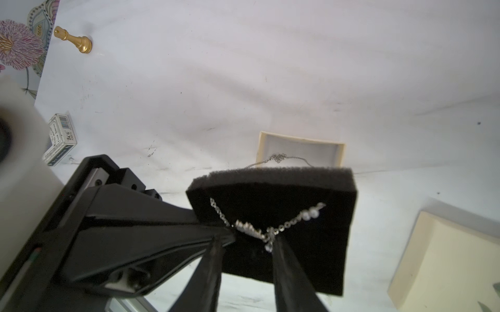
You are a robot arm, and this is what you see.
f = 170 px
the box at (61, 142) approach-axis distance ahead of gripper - 239 millimetres
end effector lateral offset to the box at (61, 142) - 353 millimetres left
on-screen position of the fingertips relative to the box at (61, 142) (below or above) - below
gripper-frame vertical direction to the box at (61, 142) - down
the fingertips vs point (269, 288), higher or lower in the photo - higher
